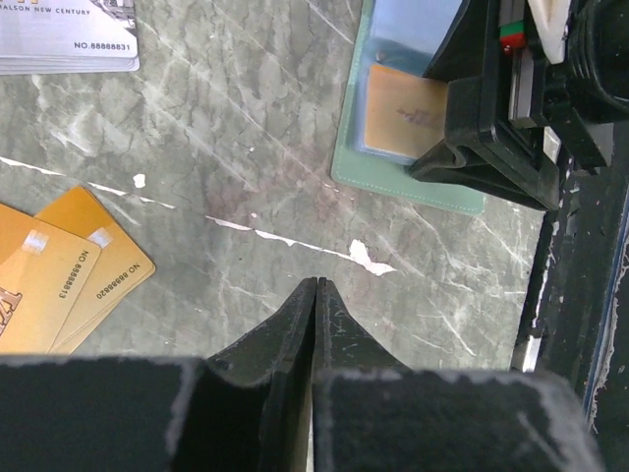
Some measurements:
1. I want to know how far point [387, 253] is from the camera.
0.259 m
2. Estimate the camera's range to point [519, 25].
0.128 m
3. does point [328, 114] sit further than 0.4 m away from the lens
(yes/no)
no
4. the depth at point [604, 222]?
0.304 m
